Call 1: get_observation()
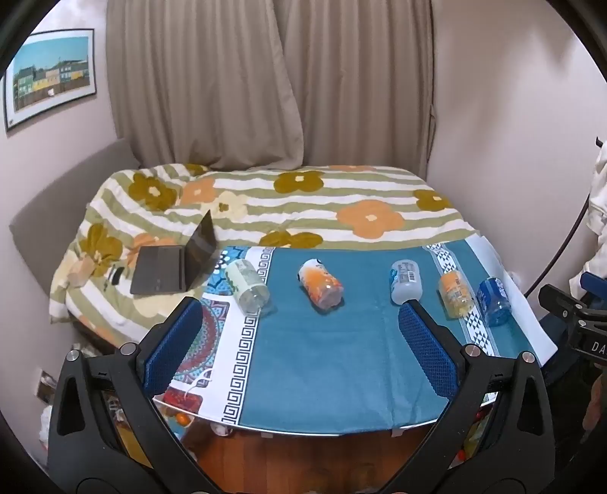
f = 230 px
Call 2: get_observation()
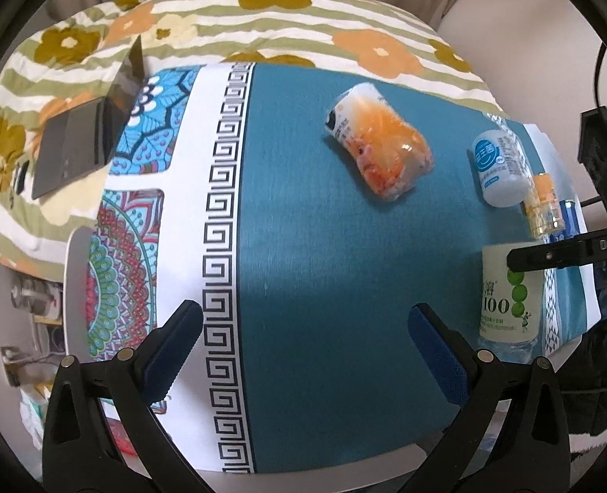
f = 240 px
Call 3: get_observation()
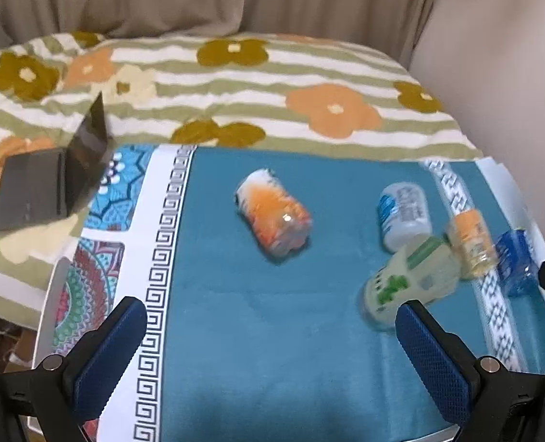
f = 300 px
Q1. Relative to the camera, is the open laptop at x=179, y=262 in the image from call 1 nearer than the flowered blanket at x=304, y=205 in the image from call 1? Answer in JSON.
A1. {"result": true}

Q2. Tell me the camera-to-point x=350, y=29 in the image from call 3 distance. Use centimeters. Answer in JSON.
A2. {"result_cm": 123.3}

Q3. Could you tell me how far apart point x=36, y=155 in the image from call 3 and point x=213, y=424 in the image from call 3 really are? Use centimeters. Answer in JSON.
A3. {"result_cm": 82.5}

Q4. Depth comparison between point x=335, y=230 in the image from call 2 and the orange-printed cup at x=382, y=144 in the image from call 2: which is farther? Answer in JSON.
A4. {"result": "point x=335, y=230 in the image from call 2"}

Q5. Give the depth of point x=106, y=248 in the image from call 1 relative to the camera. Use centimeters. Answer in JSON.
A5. {"result_cm": 76.0}

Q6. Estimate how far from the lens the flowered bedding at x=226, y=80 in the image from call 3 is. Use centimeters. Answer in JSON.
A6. {"result_cm": 86.2}

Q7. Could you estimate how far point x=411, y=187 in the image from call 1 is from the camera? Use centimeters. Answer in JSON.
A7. {"result_cm": 121.2}

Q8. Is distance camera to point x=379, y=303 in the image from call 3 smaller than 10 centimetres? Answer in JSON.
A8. {"result": false}

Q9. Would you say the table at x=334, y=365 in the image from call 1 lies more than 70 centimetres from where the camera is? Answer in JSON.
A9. {"result": false}

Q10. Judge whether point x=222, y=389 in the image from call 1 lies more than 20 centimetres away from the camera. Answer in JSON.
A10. {"result": true}

